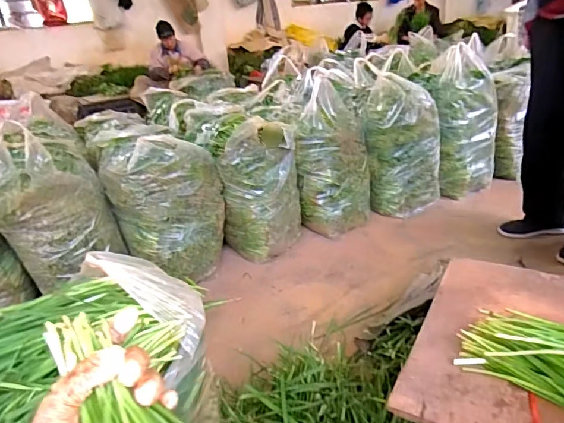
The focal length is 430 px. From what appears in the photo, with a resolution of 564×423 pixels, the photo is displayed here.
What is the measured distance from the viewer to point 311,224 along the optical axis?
5.598 ft

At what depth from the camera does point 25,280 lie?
136.8cm

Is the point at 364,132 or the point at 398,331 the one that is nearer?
the point at 398,331

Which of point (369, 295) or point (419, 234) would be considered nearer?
point (369, 295)

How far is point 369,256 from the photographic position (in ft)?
5.195

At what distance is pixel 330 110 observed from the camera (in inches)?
63.28

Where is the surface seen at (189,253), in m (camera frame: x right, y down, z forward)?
(-0.306, 0.141, 1.427)

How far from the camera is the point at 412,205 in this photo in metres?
1.794

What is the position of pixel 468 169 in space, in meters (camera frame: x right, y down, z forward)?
(0.810, -0.182, 1.879)

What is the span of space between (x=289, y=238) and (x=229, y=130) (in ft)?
1.503

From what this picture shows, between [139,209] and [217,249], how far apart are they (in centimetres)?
30.4

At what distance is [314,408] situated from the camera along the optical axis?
0.804 m

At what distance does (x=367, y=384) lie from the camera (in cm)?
92.3

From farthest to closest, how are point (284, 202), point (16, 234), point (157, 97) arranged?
point (157, 97) > point (284, 202) > point (16, 234)

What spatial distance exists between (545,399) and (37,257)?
49.61 inches

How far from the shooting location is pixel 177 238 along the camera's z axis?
4.662 ft

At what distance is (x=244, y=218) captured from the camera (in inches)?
59.98

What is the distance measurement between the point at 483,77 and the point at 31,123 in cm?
196.7

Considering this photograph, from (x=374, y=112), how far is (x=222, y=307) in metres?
0.940

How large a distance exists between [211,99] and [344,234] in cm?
103.6

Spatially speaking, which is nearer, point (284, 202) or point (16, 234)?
point (16, 234)

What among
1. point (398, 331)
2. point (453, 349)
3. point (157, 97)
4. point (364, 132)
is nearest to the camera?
point (453, 349)

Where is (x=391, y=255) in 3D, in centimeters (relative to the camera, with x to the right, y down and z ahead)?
(39.8, 16.1, 157.2)
